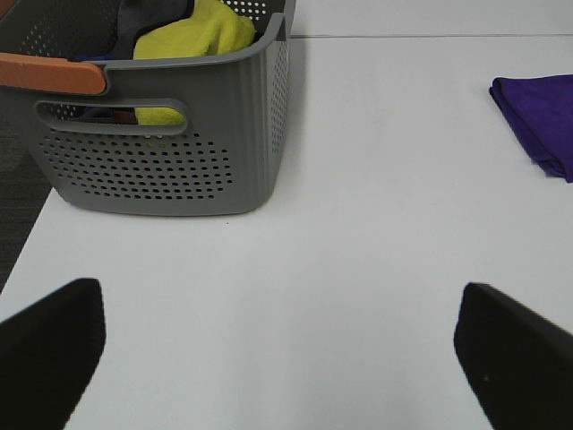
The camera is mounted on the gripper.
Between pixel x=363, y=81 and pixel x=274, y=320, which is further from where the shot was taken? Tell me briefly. Between pixel x=274, y=320 and pixel x=363, y=81, the object deeper in the scene is pixel x=363, y=81.
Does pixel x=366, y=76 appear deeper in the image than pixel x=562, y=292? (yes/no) yes
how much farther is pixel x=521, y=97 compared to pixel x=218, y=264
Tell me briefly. Seen from the camera, pixel x=521, y=97 lies further off than pixel x=218, y=264 by about 11.6 cm.
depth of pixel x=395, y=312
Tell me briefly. The distance from the camera to pixel x=395, y=312 is 38.0 cm.
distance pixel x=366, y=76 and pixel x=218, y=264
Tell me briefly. In the real scene, pixel x=366, y=76 and pixel x=218, y=264 are separated by 34.1 cm, point to point.
